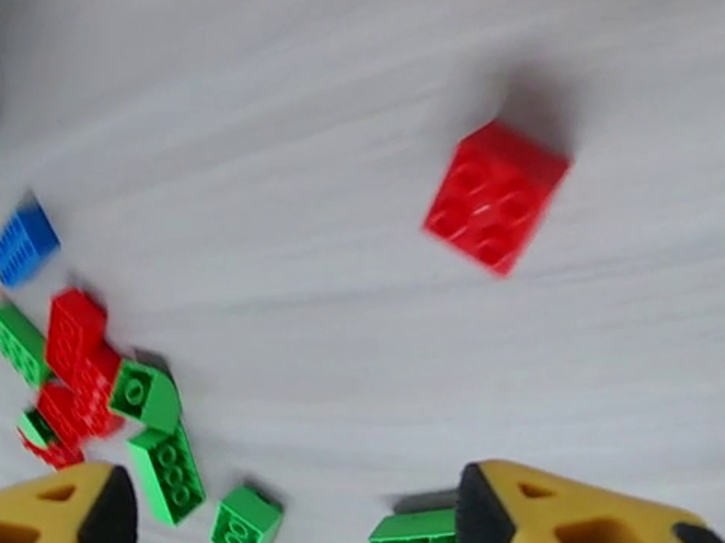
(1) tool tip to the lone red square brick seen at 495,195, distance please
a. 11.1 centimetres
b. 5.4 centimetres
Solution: a
